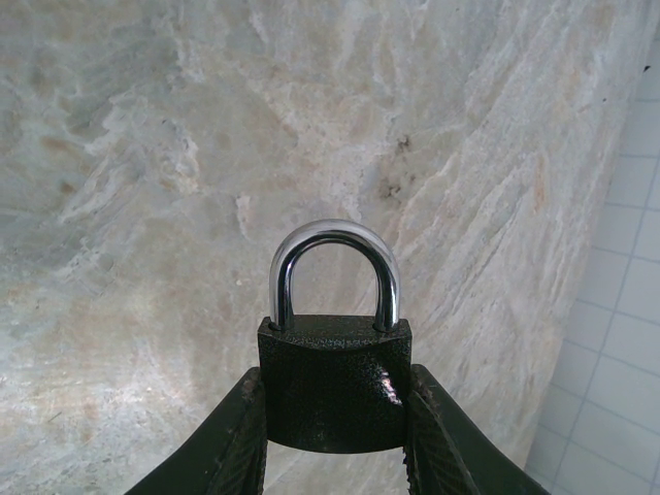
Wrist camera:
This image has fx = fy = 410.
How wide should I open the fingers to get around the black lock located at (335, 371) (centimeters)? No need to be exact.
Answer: 3 cm.
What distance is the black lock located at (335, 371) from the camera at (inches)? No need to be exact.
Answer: 3 in.
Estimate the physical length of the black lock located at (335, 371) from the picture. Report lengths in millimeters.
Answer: 48 mm.
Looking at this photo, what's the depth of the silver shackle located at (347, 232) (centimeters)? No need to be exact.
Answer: 8 cm.
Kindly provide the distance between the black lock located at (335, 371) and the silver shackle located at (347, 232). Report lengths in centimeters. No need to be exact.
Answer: 3 cm.
